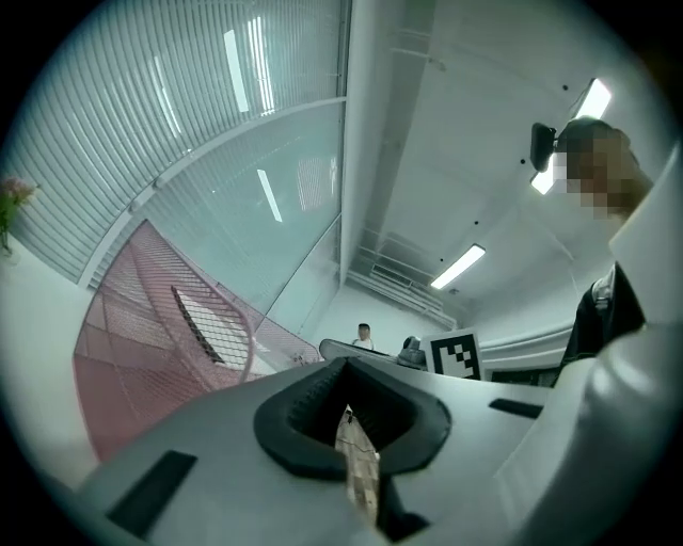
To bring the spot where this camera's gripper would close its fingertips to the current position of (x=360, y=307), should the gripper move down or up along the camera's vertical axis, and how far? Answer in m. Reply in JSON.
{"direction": "down", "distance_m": 0.716}

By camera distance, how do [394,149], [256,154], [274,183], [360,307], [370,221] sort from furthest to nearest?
[360,307]
[370,221]
[394,149]
[274,183]
[256,154]

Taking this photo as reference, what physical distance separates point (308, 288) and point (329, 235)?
67.5cm

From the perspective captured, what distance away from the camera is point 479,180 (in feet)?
4.990

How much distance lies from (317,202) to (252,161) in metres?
0.709

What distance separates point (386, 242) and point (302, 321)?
2301 millimetres

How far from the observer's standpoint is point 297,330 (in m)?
2.090

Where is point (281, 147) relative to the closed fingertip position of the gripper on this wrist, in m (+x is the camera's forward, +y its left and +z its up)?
(0.549, 0.327, 0.690)

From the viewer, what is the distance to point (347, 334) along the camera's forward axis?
10.542ft

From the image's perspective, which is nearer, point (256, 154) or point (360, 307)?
point (256, 154)

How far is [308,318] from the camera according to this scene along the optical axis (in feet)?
7.743

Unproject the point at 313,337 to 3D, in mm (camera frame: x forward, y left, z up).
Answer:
(3071, 628, -1285)

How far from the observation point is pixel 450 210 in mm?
2079

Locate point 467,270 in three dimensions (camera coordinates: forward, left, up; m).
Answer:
(2.737, -2.440, 0.066)

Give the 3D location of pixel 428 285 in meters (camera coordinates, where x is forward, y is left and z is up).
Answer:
(3.505, -1.955, -0.272)

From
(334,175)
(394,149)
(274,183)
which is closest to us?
(274,183)

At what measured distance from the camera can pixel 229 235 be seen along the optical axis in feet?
2.094

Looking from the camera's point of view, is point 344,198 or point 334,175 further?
point 344,198

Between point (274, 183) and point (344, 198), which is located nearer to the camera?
point (274, 183)

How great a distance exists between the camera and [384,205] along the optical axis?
2.645 m

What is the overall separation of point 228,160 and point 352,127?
112.1 cm

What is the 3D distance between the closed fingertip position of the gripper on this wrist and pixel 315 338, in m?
3.270

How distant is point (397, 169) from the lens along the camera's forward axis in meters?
1.991

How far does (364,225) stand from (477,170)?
2.144m

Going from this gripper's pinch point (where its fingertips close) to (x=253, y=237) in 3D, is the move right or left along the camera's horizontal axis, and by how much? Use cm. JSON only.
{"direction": "left", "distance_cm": 49.7}

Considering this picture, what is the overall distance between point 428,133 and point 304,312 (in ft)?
9.013

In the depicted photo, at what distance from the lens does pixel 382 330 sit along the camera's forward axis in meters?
3.362
